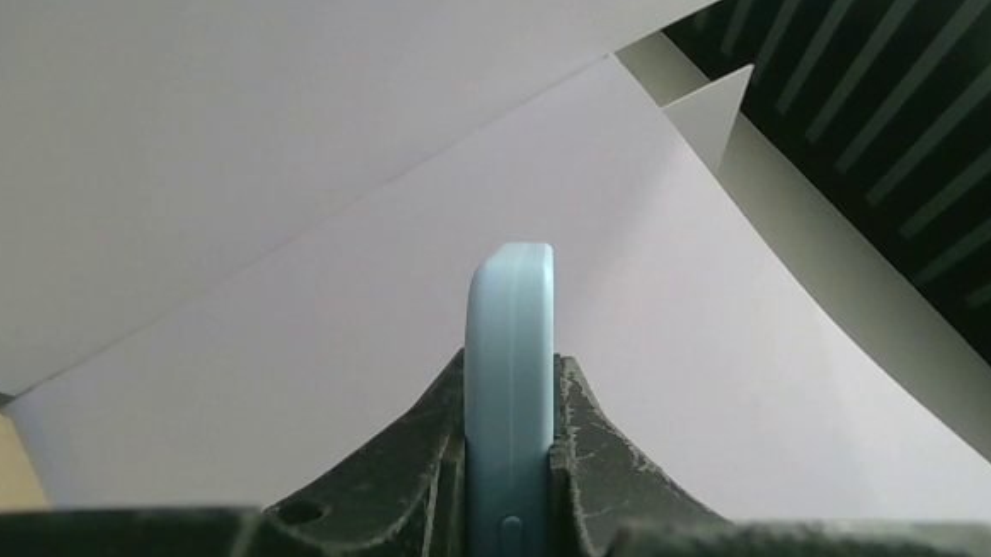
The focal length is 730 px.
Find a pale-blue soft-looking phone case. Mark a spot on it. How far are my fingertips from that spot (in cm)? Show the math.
Where the fingertips would meet: at (518, 370), depth ≈ 14.8 cm
Pale-blue soft-looking phone case: at (508, 304), depth ≈ 10.5 cm
Ahead = object depth - fingertip depth = 10.5 - 14.8 = -4.3 cm
Right of the fingertips ≈ 0.1 cm
Down from the fingertips ≈ -1.7 cm
Straight-line distance = sqrt(ahead^2 + right^2 + down^2) = sqrt((-4.3)^2 + 0.1^2 + (-1.7)^2) = 4.6 cm
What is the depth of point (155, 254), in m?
0.82
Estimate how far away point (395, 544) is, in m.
0.06
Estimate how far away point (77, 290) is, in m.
0.79
